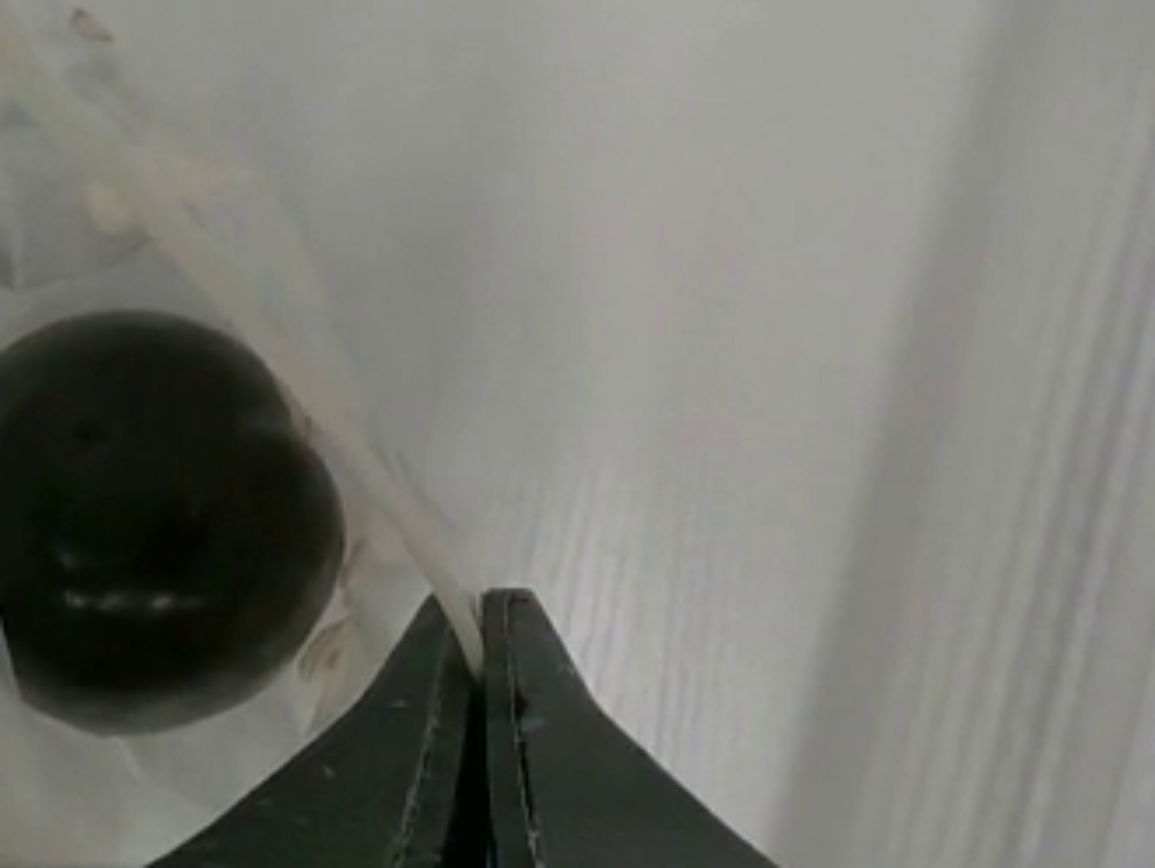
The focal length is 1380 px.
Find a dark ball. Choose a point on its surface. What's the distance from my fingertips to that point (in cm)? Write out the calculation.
Where the fingertips would meet: at (480, 618), depth ≈ 14.9 cm
Dark ball: at (159, 509), depth ≈ 19.5 cm
Ahead = object depth - fingertip depth = 19.5 - 14.9 = 4.6 cm
Right of the fingertips ≈ -4.7 cm
Down from the fingertips ≈ -0.9 cm
Distance = √(ahead² + right² + down²) = √(4.6² + (-4.7)² + (-0.9)²) = 6.6 cm
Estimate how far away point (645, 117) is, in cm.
28.0
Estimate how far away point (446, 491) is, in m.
0.267
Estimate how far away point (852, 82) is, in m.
0.293
